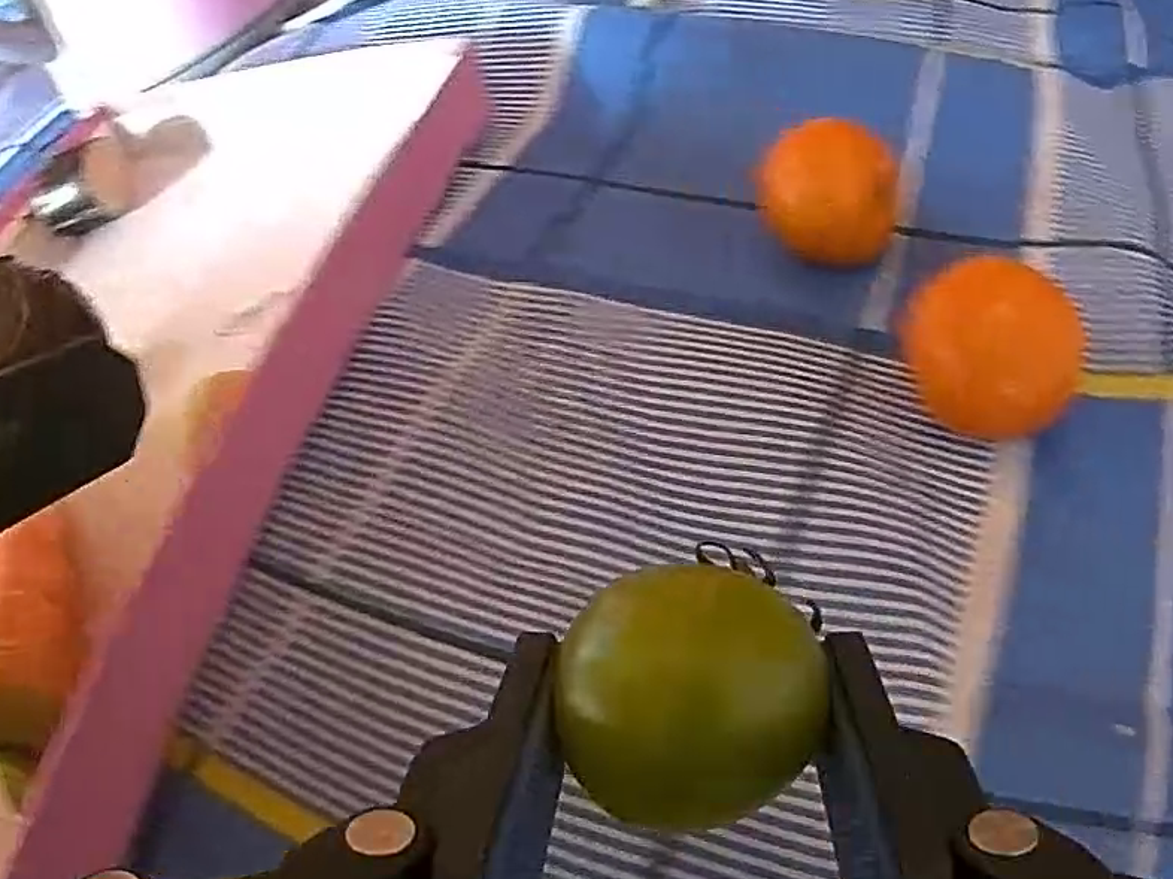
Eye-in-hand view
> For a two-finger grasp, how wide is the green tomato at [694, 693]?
3.2 cm
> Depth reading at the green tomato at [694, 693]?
9.8 cm
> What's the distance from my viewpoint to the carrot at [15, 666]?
14.2 cm
